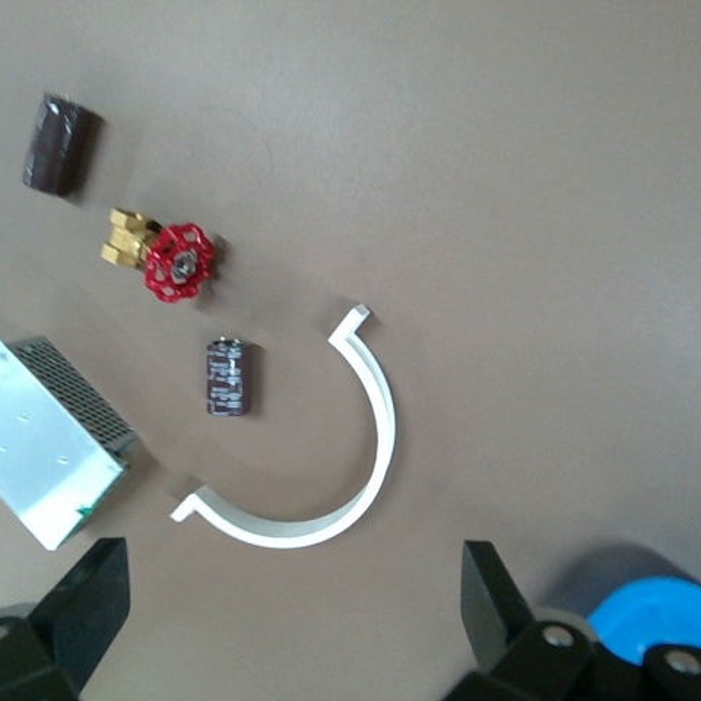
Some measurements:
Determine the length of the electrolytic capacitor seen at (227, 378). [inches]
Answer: ~1.9in
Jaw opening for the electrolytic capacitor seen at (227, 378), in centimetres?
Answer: ~2.7cm
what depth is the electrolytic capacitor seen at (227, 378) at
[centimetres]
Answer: ~36.5cm
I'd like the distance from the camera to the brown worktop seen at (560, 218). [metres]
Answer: ~0.321m
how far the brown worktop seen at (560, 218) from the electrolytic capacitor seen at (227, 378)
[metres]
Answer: ~0.222m
